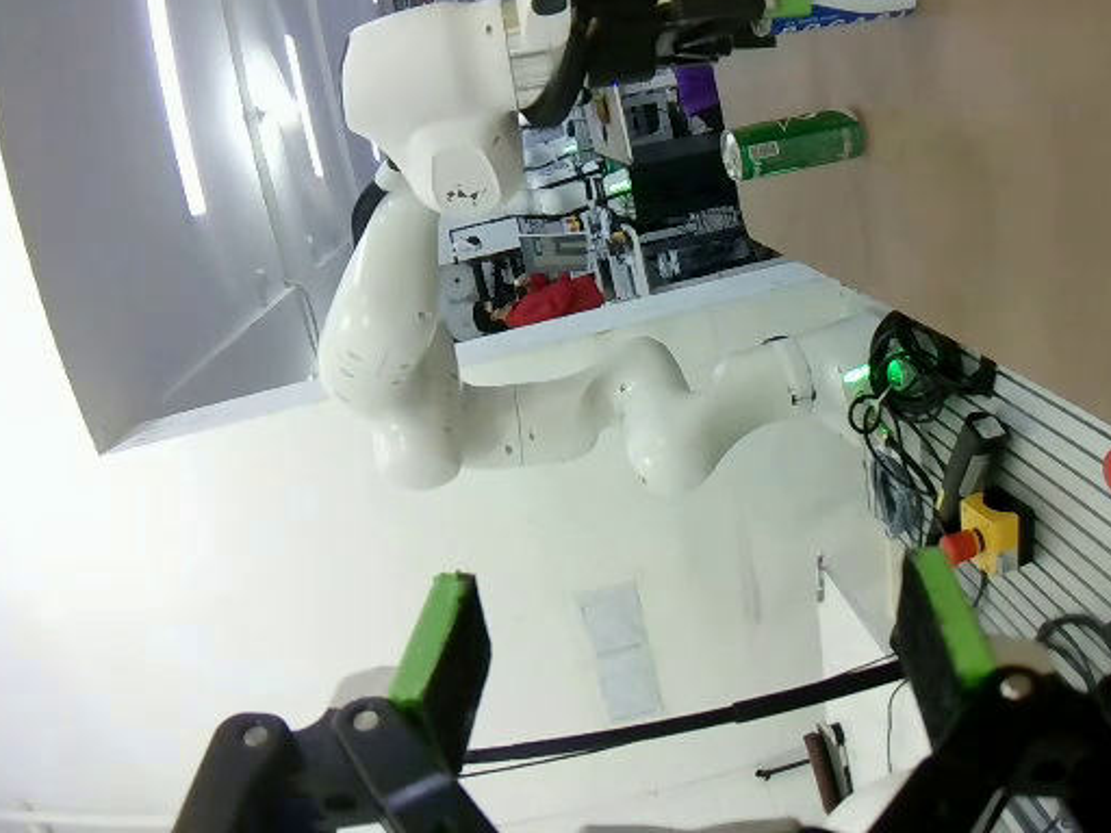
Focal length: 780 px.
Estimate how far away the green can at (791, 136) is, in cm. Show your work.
Physical span: about 5.2 cm
Opposite edges: (787, 117), (798, 170)
Span in the image = sqrt((798 - 787)^2 + (170 - 117)^2) = 54 px
Distance = focal length * physical span / span in the image = 780 * 5.2 / 54 = 75.1 cm
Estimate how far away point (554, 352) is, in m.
2.040
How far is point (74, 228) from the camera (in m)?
1.964
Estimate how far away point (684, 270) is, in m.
3.990
